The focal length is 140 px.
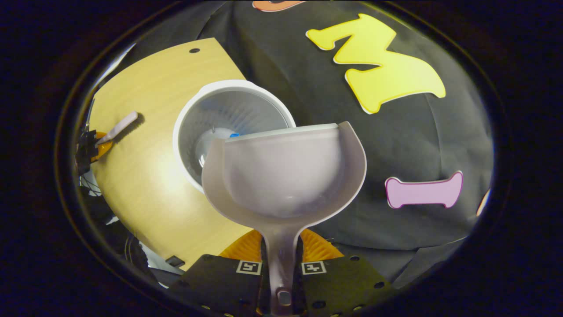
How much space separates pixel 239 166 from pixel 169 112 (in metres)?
0.390

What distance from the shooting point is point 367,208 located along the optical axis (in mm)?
458

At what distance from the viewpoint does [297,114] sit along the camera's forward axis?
0.434 meters

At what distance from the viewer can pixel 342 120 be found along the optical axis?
1.166 ft

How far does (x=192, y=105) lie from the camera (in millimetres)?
175

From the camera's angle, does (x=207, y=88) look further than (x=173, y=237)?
No

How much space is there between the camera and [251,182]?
17.3cm

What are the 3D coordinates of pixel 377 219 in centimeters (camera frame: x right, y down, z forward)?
(39.2, 21.3, 44.4)

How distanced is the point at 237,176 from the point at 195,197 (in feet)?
0.914

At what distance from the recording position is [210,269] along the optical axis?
58 mm

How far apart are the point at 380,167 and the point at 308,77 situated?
361 millimetres

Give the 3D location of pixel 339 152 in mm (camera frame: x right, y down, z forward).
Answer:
(76, -28, 167)

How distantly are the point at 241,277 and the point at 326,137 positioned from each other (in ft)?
0.600

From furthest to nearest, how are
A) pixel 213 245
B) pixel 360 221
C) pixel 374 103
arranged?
pixel 360 221, pixel 213 245, pixel 374 103

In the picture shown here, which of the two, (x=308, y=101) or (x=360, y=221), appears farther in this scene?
(x=360, y=221)

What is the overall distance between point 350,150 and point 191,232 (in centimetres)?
45.7

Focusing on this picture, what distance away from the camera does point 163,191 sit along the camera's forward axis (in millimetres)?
315

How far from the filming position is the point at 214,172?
17.0 cm

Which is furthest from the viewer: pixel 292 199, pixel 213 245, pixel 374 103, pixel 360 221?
pixel 360 221

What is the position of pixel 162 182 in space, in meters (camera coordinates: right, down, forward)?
(-0.333, 0.033, 0.315)

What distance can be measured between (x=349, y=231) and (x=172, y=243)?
0.745m

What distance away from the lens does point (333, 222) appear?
63.9 cm

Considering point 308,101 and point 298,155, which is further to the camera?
point 308,101
